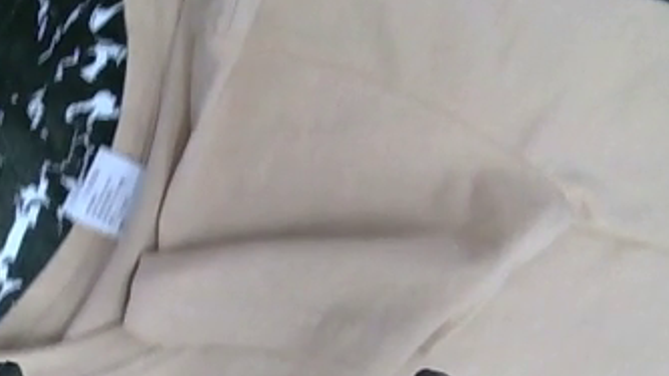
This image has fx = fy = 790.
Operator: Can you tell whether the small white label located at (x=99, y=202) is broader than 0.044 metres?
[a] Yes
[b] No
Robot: [b] No
